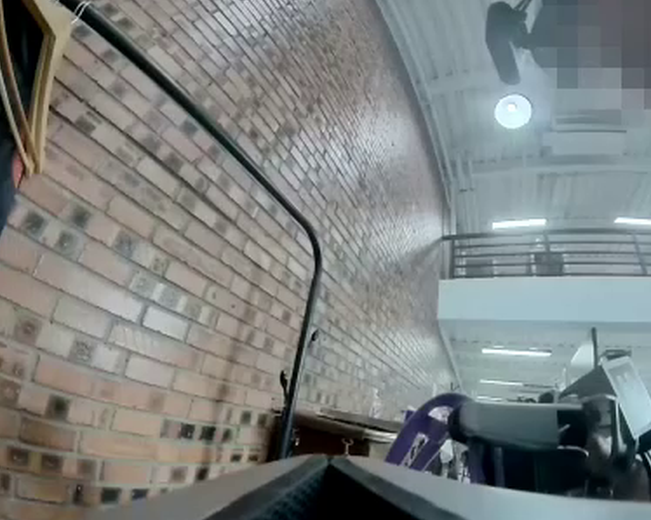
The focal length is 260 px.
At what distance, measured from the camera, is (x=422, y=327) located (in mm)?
2774

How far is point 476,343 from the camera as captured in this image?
14.917ft

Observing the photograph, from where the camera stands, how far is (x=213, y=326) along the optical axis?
0.671m

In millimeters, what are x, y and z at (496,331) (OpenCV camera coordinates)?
(2743, 1020, 3628)

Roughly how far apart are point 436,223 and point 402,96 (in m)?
1.847

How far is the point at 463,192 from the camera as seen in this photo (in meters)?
5.324

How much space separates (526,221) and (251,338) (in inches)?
244.83

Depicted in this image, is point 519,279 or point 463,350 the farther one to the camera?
point 463,350

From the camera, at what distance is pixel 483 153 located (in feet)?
15.458

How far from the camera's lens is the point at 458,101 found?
4.166 meters

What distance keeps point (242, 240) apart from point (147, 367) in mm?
451

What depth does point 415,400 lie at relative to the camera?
2425 millimetres

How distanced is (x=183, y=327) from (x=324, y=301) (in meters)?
0.657

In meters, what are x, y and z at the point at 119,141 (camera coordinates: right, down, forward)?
(-0.465, -0.297, 0.520)

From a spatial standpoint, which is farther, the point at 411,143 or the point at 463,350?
the point at 463,350

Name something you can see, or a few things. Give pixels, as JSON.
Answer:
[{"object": "wooden hanger", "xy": [13, 39]}]

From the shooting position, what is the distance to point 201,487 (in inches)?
2.45

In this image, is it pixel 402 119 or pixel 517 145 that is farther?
pixel 517 145
